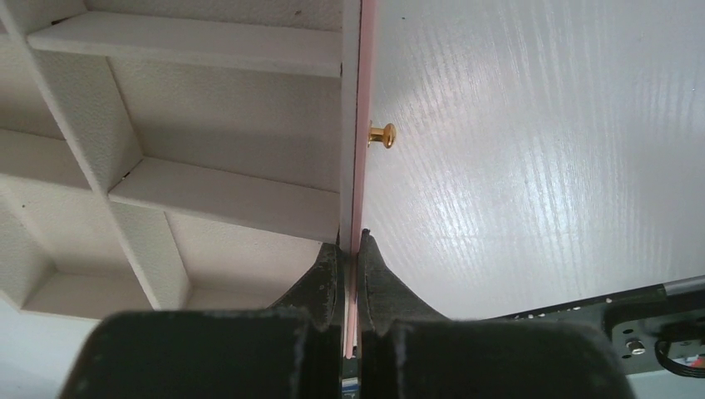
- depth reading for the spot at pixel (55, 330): 27.5 cm.
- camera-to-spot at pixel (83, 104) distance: 11.1 cm.
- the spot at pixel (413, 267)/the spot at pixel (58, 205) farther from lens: The spot at pixel (413, 267).
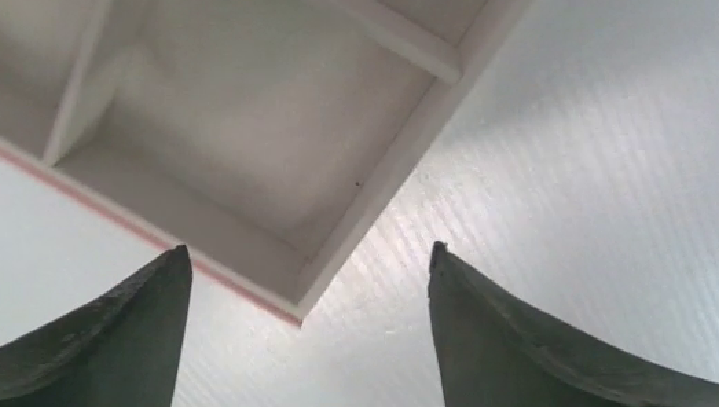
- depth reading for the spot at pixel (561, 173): 17.6 cm.
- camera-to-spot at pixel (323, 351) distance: 21.9 cm.
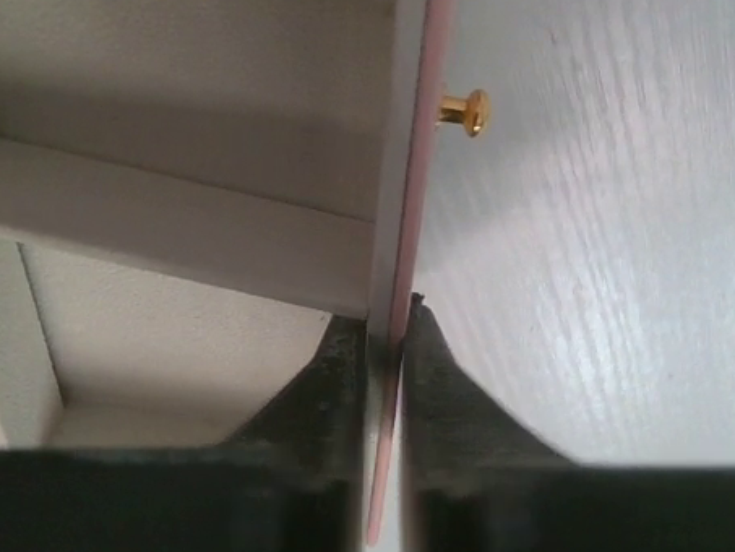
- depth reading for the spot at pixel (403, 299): 11.1 cm.
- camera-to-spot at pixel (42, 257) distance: 15.7 cm.
